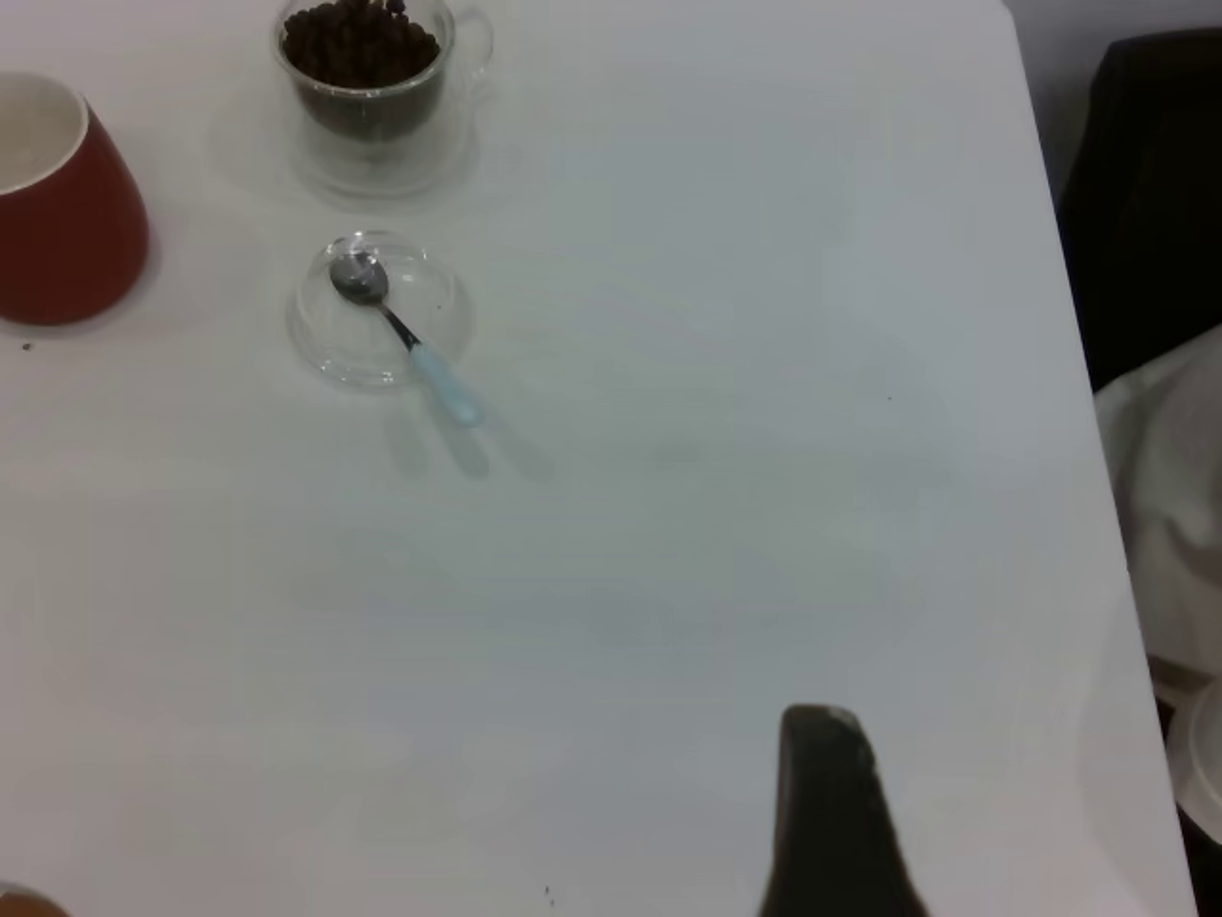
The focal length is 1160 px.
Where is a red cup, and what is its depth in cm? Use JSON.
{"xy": [60, 201], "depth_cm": 49.7}
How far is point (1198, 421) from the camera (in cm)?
63.0
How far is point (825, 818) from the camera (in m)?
0.100
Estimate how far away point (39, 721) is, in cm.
46.5
